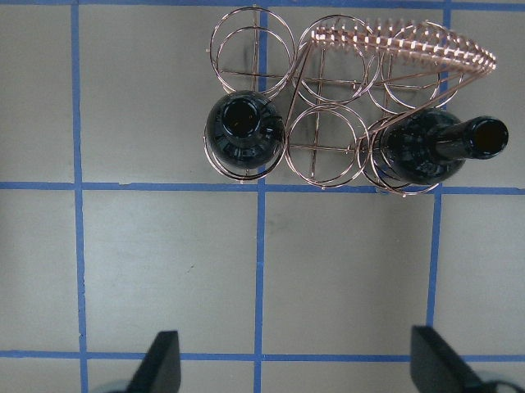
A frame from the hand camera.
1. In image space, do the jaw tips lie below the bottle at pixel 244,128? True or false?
True
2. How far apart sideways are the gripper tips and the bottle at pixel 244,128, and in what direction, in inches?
left by 1.0
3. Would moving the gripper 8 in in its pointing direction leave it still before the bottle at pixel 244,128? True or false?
False
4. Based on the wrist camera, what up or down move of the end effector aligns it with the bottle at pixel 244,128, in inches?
up by 3.7
